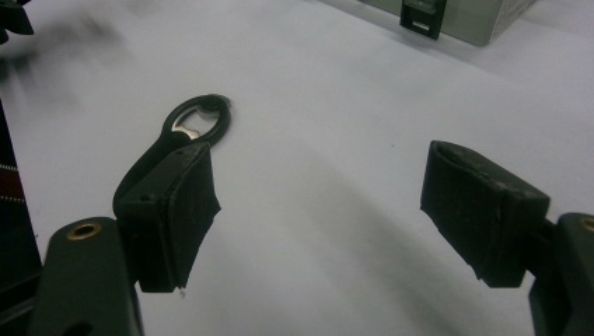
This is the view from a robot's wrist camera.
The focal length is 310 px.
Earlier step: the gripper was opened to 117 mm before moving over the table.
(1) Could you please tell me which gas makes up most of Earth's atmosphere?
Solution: Nitrogen
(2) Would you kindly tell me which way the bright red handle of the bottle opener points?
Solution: The bottle opener's handle is black rather than red, and it points toward the lower left.
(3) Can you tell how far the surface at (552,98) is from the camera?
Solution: 15.0 cm
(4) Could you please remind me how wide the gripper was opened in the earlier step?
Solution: The gripper was opened to 117 mm.
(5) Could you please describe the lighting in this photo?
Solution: The lighting is rather dim, with soft shadows across the pale surface.
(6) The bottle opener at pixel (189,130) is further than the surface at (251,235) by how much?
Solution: 4.9 cm
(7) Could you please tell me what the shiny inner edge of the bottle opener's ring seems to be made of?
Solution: Metal
